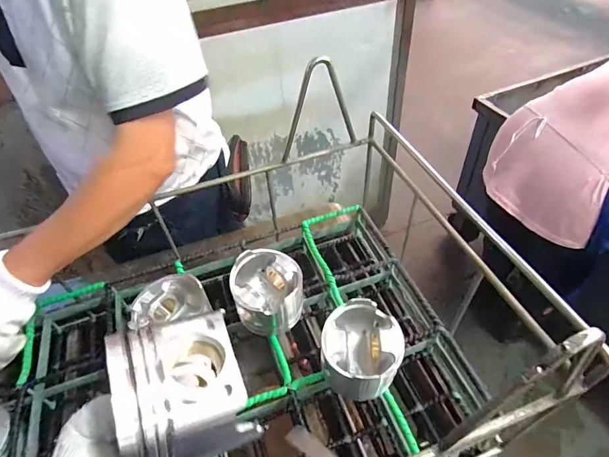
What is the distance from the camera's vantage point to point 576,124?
77.2 cm

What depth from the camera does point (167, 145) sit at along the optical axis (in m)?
0.529

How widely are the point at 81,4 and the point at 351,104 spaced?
0.966 m

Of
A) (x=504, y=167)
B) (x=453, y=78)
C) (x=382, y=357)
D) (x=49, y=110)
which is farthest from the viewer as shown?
(x=453, y=78)

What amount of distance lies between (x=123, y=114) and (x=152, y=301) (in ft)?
0.903

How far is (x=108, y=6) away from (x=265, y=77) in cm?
70.1

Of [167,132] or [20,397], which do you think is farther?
[20,397]

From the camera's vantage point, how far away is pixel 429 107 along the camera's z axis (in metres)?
2.359

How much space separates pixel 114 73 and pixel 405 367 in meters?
0.642

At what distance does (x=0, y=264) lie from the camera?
51.5 centimetres

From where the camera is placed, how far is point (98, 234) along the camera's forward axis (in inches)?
20.71

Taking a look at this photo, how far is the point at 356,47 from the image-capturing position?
1201 mm

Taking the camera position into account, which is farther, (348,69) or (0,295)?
(348,69)

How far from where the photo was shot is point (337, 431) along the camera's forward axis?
2.039 ft

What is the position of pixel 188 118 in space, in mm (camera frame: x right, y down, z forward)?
(-194, -185, 638)

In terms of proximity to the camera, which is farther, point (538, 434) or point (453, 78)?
point (453, 78)

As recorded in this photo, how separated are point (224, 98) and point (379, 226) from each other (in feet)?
2.934

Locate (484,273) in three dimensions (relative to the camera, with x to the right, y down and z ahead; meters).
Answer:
(0.238, 0.059, 0.497)

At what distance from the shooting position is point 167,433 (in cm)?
26.2

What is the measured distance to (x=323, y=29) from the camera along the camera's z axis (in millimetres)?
1164

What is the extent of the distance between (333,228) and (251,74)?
0.531 meters

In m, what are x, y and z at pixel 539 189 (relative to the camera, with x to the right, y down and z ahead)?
(0.511, -0.085, 0.815)

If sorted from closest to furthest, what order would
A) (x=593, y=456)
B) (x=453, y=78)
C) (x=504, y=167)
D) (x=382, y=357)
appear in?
(x=382, y=357) < (x=504, y=167) < (x=593, y=456) < (x=453, y=78)
